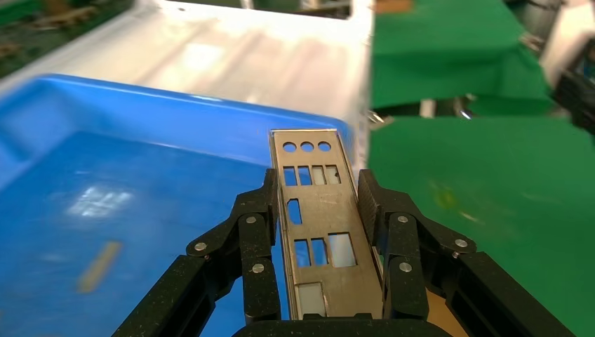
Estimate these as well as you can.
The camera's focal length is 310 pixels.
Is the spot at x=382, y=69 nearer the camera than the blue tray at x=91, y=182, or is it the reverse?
The blue tray at x=91, y=182.
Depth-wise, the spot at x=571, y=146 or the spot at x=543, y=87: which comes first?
Going with the spot at x=571, y=146.
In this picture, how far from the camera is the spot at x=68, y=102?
Close to 35.0 cm.
